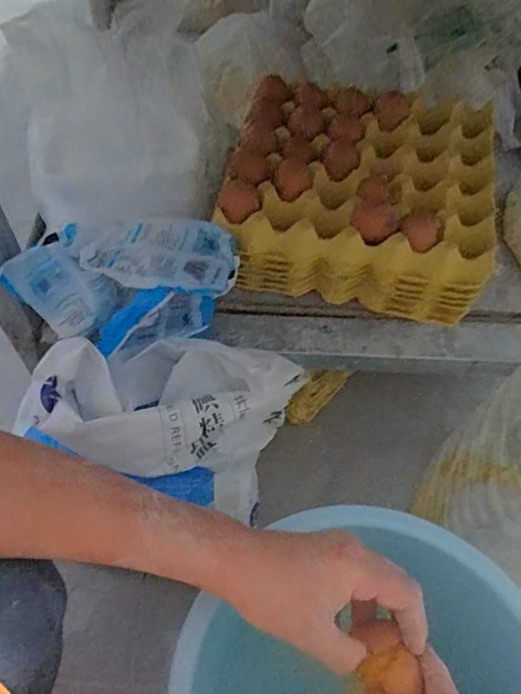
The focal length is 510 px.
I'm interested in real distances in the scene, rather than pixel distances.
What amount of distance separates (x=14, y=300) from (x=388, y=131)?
19.44 inches

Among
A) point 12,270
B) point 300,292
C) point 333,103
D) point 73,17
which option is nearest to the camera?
point 73,17

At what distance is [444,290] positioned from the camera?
1.898 feet

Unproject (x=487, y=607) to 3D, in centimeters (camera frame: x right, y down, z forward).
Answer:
(19.6, 22.6, 43.4)

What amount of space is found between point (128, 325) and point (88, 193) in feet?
0.47

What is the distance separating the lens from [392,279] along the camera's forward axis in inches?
22.79

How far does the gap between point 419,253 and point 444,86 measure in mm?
360

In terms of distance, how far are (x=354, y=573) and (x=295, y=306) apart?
1.251 ft

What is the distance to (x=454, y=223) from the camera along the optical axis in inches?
23.15

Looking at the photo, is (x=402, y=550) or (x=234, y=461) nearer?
(x=402, y=550)

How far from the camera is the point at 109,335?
550 millimetres

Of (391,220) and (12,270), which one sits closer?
(12,270)

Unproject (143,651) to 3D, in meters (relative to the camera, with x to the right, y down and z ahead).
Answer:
(-0.152, 0.394, 0.614)

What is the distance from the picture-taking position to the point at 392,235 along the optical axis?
1.859 ft

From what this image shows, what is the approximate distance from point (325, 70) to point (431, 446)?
0.57 m

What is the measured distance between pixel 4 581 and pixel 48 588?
1.26 inches

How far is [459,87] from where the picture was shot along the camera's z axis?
31.46 inches

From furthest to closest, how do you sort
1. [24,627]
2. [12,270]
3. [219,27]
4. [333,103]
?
[219,27]
[333,103]
[12,270]
[24,627]

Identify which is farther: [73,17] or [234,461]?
[234,461]

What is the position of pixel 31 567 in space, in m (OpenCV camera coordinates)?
(-0.155, 0.149, 0.323)

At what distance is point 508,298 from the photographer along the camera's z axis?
2.209ft

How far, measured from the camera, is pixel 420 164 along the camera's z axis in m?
0.65

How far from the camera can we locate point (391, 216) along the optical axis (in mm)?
580
